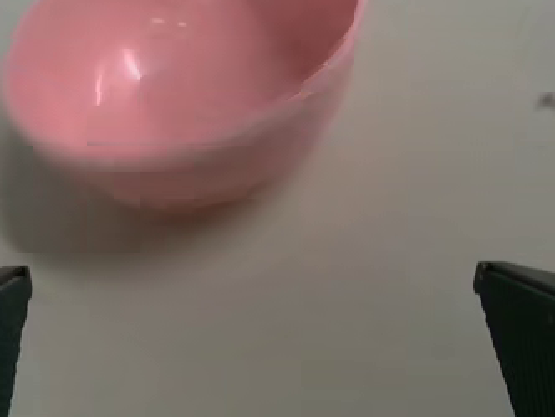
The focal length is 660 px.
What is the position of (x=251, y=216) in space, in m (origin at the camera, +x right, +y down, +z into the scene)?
(-0.010, 0.003, 0.239)

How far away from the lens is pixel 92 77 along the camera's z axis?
0.266 metres

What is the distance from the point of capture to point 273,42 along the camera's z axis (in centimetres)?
27.3

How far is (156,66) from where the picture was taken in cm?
27.9

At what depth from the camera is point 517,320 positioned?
3.74 inches

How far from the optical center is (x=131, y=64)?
0.277 meters

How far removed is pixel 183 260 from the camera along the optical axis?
0.232 m

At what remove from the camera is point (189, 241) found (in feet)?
0.777

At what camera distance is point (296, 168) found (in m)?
0.248

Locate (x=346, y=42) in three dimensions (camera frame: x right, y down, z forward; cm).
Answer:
(2.2, -5.4, 22.1)

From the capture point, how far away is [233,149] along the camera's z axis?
0.200 meters
